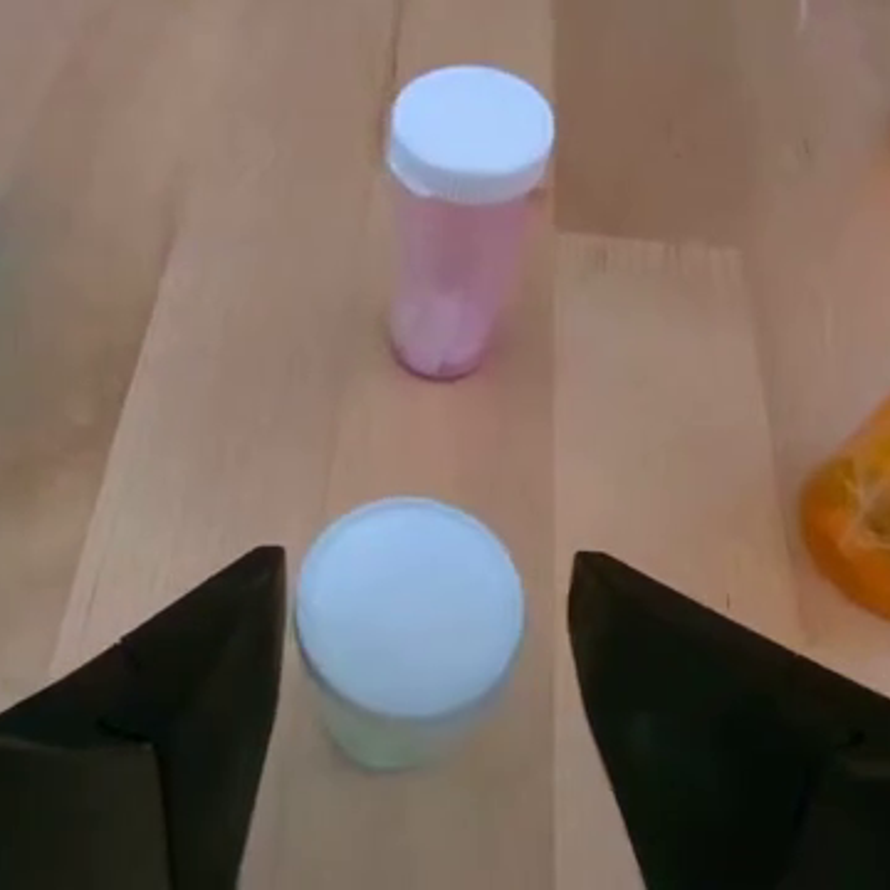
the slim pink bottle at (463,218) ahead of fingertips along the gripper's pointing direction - 4.5 centimetres
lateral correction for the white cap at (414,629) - 0.4 centimetres left
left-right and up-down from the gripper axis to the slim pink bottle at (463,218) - 0.7 centimetres right; 4.6 centimetres up
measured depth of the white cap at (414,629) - 8.9 centimetres
